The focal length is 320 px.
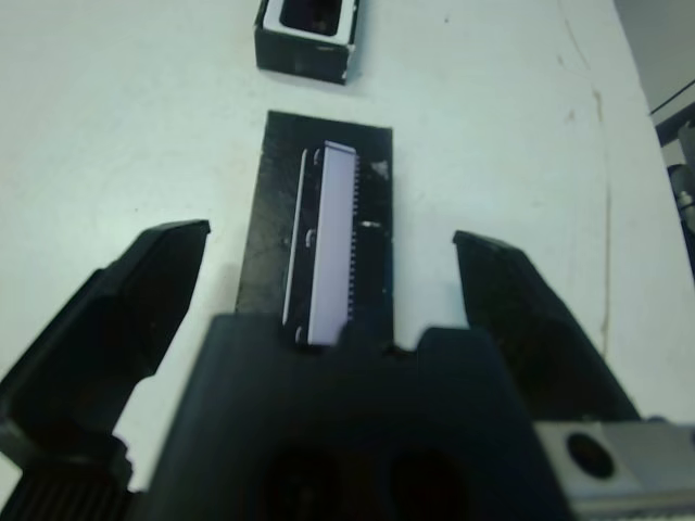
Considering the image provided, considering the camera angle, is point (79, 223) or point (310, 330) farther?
point (79, 223)

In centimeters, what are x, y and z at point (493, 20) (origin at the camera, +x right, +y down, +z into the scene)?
(11.0, -16.5, 21.4)

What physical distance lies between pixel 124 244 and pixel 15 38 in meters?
0.155

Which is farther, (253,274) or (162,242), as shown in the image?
(253,274)

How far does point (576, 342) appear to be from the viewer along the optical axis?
0.065 m

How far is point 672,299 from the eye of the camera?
0.521 ft

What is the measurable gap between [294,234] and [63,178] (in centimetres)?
11.5

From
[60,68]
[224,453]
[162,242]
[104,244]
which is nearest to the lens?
[224,453]

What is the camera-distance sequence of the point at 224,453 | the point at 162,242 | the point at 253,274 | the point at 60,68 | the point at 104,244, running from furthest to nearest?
the point at 60,68, the point at 104,244, the point at 253,274, the point at 162,242, the point at 224,453

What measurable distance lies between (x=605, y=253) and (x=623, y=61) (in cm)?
16.3

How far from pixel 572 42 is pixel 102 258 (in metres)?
0.315

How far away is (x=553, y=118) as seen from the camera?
0.189 m

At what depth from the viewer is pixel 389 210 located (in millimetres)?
126

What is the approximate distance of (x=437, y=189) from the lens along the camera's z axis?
0.163 metres

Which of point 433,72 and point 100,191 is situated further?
point 433,72

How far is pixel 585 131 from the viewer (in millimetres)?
189

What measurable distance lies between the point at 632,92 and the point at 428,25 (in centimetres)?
14.5

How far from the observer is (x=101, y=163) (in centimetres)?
14.9

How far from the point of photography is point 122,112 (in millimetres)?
161

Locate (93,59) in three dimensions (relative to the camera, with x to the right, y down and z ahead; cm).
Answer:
(-13.1, -11.2, 17.3)

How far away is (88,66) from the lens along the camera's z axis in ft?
0.559

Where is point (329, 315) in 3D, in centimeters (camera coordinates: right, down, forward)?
(-0.1, 1.8, 10.9)

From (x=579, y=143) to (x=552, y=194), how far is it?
0.045 meters
